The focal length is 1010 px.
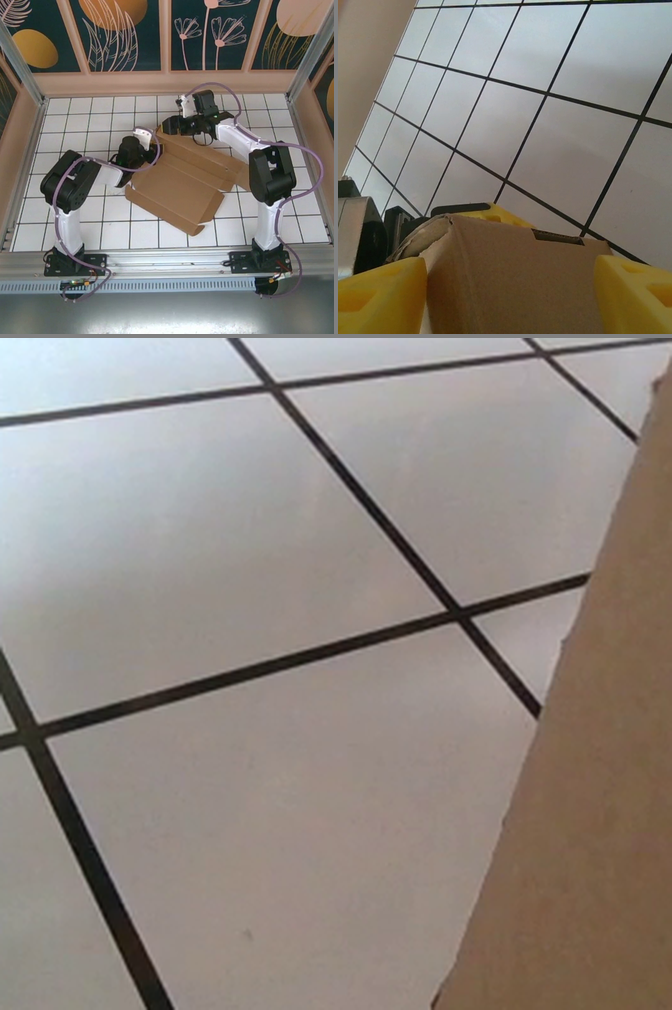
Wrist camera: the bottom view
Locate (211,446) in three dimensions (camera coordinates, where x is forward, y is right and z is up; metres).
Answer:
(0.273, -0.032, 0.059)

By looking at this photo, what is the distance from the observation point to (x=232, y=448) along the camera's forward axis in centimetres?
27.3

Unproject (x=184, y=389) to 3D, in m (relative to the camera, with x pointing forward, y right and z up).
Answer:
(0.289, -0.041, 0.078)

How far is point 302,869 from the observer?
7.29 inches

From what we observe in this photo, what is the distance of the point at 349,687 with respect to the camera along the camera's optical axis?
21.9 centimetres

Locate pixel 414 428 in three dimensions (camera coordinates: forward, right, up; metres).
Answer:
(0.294, 0.023, 0.071)

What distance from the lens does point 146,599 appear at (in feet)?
0.751

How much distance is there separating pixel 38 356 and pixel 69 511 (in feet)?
0.222

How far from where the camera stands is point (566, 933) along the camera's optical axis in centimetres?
8.3

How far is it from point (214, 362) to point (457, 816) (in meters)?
0.167

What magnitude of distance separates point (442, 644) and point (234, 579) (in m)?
0.050

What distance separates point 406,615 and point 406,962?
0.297 ft

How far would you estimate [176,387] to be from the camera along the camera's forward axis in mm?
289

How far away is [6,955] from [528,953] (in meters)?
0.105

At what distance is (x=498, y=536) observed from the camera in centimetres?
26.3

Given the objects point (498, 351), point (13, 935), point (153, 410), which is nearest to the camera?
point (13, 935)

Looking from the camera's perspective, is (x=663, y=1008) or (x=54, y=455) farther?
(x=54, y=455)

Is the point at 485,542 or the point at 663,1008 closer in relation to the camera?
the point at 663,1008

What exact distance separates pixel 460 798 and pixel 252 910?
4.9cm

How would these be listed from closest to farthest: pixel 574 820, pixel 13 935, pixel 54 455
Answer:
pixel 574 820 < pixel 13 935 < pixel 54 455

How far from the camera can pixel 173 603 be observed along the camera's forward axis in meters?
0.230

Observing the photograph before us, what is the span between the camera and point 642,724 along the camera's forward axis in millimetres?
74

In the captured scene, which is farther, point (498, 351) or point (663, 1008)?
point (498, 351)
